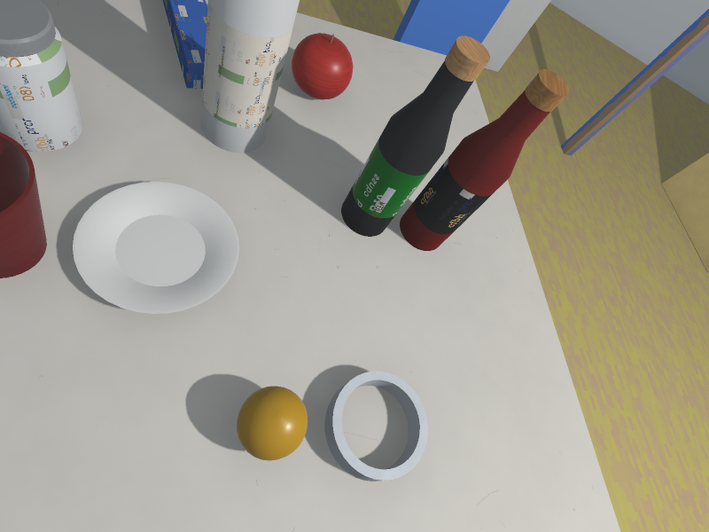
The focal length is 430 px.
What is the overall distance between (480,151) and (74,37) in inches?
18.67

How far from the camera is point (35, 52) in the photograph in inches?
13.15

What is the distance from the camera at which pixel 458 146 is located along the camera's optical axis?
42.4 centimetres

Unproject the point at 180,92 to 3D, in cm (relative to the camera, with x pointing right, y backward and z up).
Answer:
(-20.7, -50.7, 20.6)

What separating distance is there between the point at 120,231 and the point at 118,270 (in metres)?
0.041

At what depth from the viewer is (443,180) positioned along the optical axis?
1.451 feet

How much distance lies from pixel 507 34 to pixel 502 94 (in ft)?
0.978

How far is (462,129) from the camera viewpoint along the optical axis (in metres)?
0.666

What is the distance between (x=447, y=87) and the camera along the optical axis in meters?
0.344

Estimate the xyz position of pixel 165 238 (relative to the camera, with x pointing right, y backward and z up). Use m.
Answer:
(-0.183, -0.413, 0.026)

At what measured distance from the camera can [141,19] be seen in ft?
1.771

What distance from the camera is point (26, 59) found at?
333 mm

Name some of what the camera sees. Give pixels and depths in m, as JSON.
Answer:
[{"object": "bottle", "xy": [479, 165], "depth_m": 0.404}, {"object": "ball", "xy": [272, 423], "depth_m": 0.321}]

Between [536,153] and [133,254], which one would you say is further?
[536,153]

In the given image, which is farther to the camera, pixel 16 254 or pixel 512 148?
pixel 512 148

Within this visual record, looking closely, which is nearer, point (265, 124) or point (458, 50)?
point (458, 50)

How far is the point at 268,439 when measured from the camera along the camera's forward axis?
0.319m
